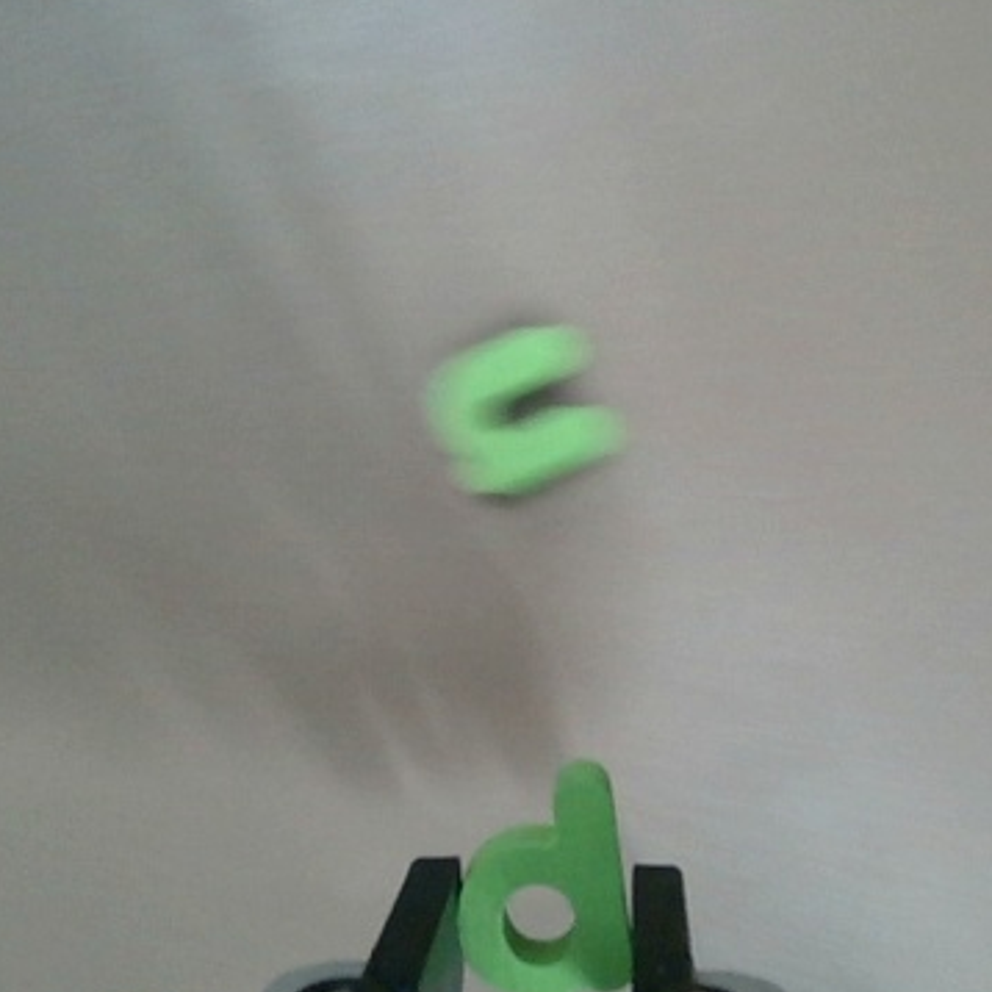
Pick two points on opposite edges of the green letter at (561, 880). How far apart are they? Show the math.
True size ≈ 2.2 cm
Endpoints: (460, 894), (622, 872)
Size in the image = √((622 − 460)² + (894 − 872)²) = 163 px
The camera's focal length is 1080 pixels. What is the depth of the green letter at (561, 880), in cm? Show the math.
Distance from the camera = focal length × true size ÷ size in the image = 1080 × 2.2 ÷ 163 = 14.6 cm
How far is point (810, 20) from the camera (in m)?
0.175
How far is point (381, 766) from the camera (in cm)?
18.7
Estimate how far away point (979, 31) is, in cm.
17.7
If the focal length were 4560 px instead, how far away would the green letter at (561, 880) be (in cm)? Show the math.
Distance from the camera = focal length × true size ÷ size in the image = 4560 × 2.2 ÷ 163 = 61.5 cm
